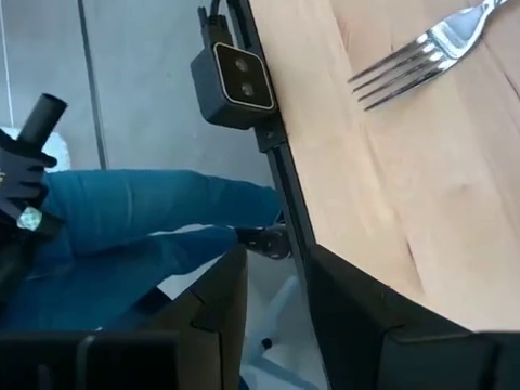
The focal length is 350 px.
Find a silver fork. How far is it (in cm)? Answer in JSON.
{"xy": [433, 53], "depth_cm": 17.5}
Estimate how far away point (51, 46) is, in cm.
233.4
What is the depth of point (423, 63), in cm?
17.9
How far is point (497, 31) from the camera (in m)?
0.158
